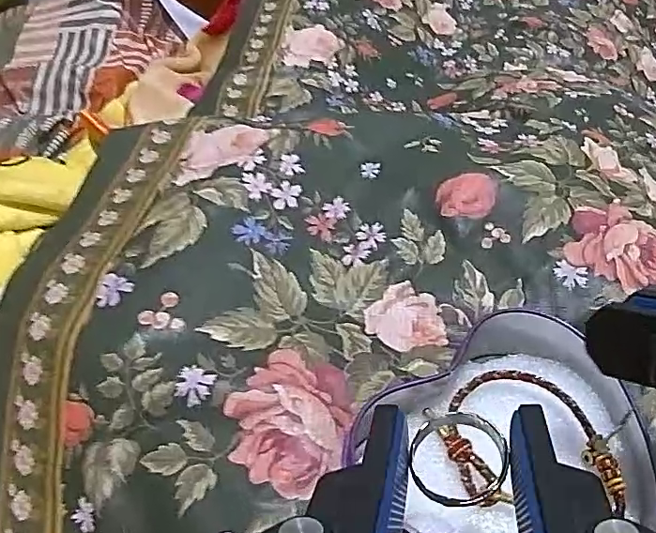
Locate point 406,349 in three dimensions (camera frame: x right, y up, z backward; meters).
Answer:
(0.031, -0.033, -0.224)

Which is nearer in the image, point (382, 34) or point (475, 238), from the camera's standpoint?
point (475, 238)

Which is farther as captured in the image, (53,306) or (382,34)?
(382,34)

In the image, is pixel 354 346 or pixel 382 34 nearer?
pixel 354 346

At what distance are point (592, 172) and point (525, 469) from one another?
0.231 metres

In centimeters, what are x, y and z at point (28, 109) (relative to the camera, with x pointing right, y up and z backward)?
(-45.6, 22.6, -75.3)

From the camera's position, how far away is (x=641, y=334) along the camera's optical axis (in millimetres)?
116

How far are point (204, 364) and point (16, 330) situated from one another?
0.096 m

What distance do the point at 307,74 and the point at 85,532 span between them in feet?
1.287

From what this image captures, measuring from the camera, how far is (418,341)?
22.9 centimetres

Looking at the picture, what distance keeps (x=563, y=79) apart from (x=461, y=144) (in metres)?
0.253

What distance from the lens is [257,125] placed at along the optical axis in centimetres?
31.7

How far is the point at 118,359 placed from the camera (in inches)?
8.16

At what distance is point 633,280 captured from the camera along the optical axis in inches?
8.88

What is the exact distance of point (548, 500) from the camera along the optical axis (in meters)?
0.082

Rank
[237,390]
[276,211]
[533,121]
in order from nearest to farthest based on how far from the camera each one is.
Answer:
1. [237,390]
2. [276,211]
3. [533,121]

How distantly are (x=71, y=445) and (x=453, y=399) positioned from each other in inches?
5.64

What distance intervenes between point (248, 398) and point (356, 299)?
67 millimetres

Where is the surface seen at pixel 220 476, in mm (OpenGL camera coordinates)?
(-39, -69, -183)

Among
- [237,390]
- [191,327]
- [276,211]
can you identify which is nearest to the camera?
[237,390]

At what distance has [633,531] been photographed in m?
0.067

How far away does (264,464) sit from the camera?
0.611 feet

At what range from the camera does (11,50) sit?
82.1 cm
